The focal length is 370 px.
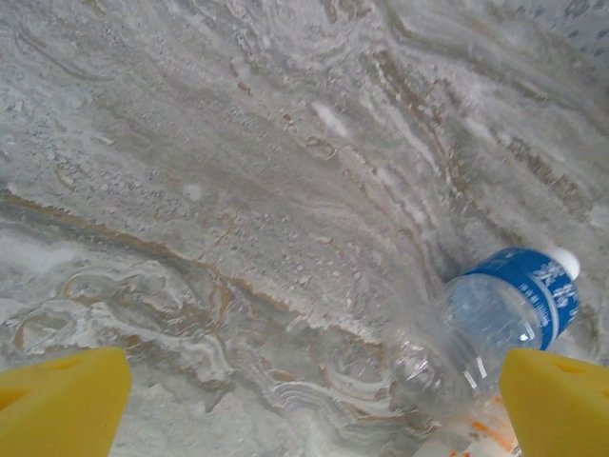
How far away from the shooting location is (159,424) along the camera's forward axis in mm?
176

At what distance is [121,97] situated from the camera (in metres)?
0.21

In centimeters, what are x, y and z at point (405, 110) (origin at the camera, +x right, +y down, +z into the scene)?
(7.9, -9.6, 30.3)

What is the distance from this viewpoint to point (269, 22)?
270mm

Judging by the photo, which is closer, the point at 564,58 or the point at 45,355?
the point at 45,355

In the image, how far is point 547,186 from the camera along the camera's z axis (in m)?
0.36

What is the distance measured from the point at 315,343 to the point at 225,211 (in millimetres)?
93

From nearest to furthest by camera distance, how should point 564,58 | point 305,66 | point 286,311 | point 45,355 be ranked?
point 45,355, point 286,311, point 305,66, point 564,58

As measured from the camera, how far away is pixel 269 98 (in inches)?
9.91

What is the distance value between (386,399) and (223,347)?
0.11 metres

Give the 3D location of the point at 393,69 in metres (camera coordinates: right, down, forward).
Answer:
(0.070, -0.133, 0.311)

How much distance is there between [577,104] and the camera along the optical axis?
0.42 metres

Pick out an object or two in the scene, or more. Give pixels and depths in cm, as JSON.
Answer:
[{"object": "blue-labelled bottle", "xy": [500, 314], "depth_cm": 20.9}]

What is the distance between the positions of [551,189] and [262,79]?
0.963ft

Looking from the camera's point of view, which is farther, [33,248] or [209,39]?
[209,39]

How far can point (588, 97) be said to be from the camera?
44.1 centimetres

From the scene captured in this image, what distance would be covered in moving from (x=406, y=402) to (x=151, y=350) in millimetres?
155

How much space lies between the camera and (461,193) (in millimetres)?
304
